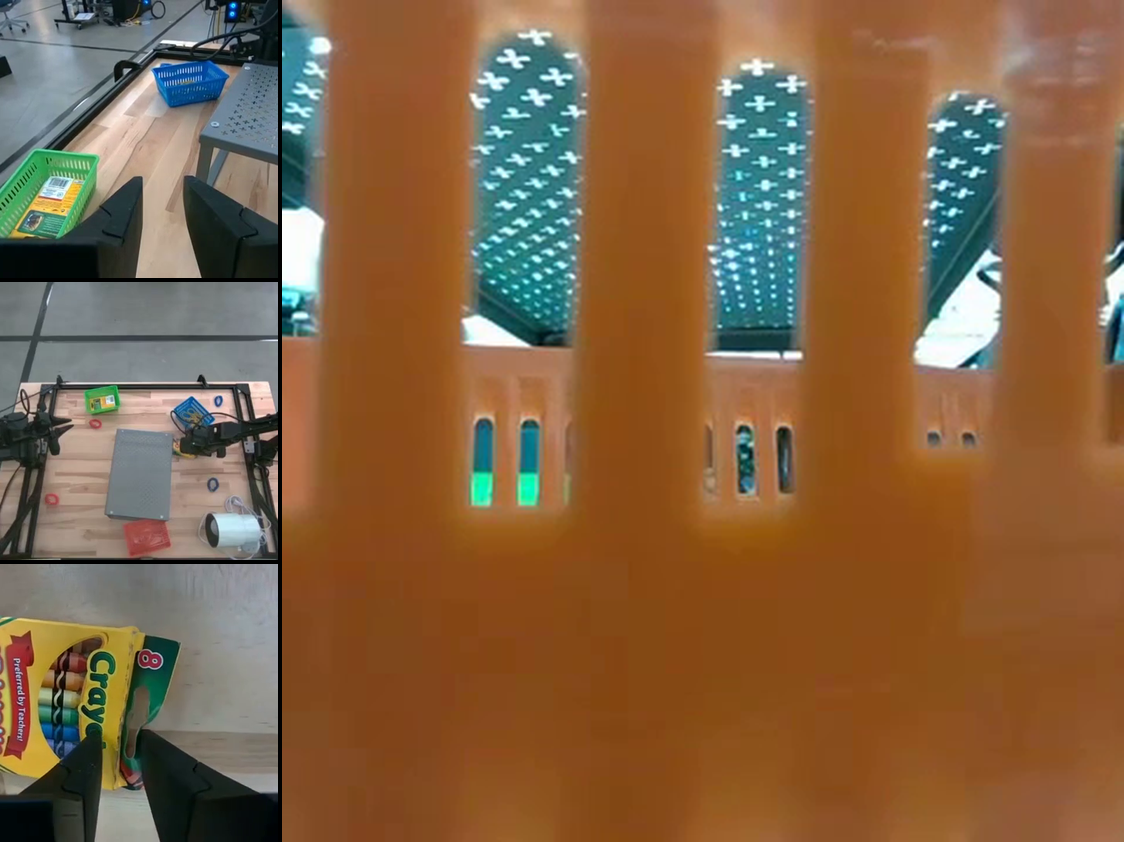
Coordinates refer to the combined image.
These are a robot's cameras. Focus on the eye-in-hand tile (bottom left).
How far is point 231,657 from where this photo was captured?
0.320 feet

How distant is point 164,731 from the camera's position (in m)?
0.107

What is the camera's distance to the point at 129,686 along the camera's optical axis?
10.0 centimetres

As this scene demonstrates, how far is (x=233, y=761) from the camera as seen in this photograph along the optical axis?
0.110 m

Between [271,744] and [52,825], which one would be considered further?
[271,744]

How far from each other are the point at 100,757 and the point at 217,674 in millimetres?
53

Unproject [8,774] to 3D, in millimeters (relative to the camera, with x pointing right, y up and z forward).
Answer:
(-64, -36, 117)

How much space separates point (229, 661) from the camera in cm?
9.8

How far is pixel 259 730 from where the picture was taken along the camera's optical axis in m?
0.105

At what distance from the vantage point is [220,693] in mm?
102

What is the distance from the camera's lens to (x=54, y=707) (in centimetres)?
9.9

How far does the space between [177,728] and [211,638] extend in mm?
37

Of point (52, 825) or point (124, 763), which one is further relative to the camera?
point (124, 763)

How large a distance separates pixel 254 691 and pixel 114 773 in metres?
0.064

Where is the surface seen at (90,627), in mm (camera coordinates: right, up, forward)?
(-18, 28, 90)

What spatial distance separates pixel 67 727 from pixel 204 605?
2.73 inches

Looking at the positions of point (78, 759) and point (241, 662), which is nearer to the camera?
point (78, 759)
